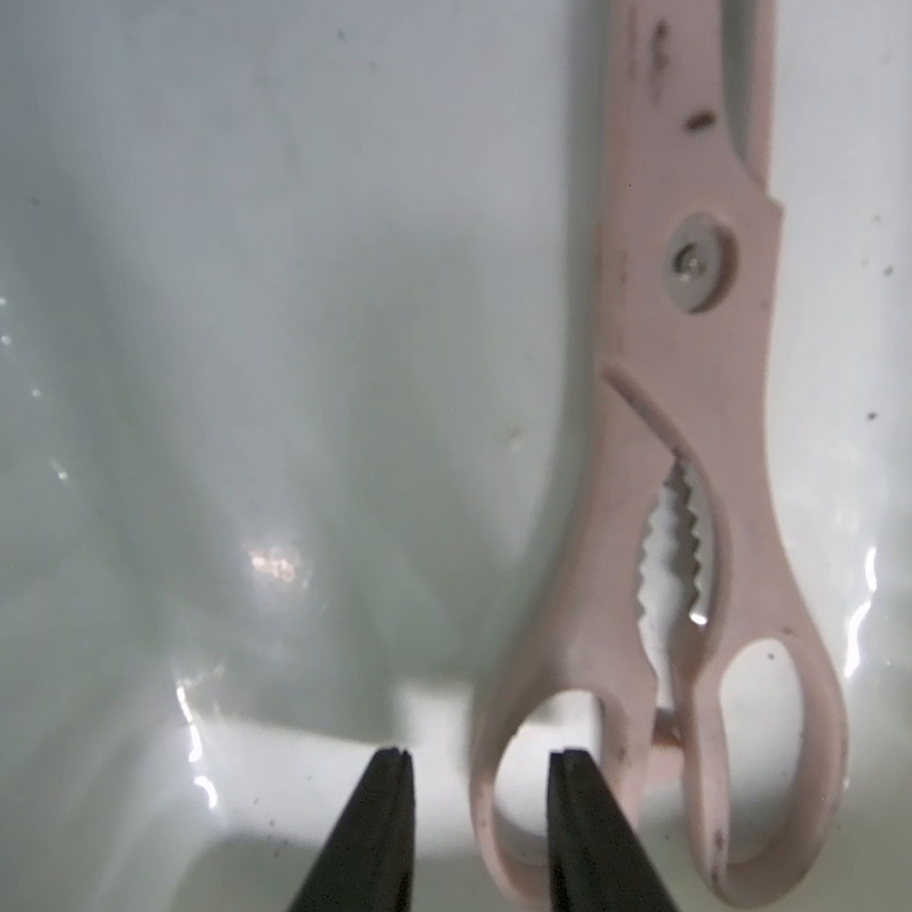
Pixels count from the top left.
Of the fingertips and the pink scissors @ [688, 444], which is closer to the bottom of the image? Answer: the fingertips
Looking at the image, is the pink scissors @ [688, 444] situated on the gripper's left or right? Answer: right
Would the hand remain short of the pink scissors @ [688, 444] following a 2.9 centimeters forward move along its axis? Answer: nope
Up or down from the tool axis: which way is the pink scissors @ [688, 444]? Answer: up
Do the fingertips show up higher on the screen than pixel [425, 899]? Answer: yep
